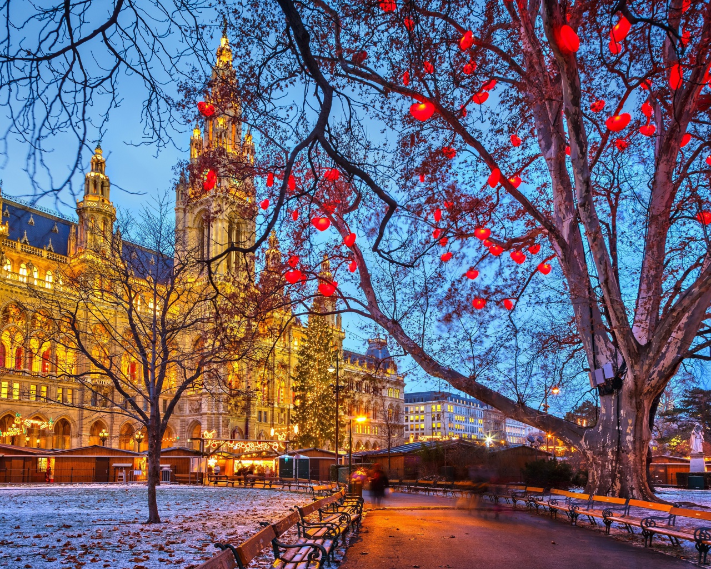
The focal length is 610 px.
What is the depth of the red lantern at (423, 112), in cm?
877.3
